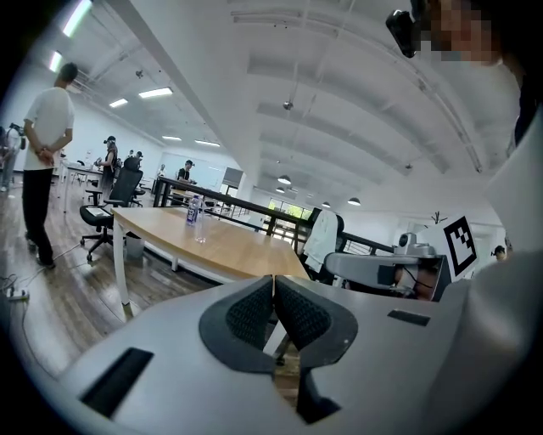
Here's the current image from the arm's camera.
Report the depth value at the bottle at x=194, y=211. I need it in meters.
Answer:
0.794 meters
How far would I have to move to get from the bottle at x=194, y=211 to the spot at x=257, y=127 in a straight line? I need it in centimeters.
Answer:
454.7 centimeters
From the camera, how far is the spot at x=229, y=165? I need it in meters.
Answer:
5.352 meters
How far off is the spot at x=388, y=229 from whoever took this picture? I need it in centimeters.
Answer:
432.3 centimeters
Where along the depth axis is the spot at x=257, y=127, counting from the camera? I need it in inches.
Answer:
160.2 inches
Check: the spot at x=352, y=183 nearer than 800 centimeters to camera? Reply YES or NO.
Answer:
YES
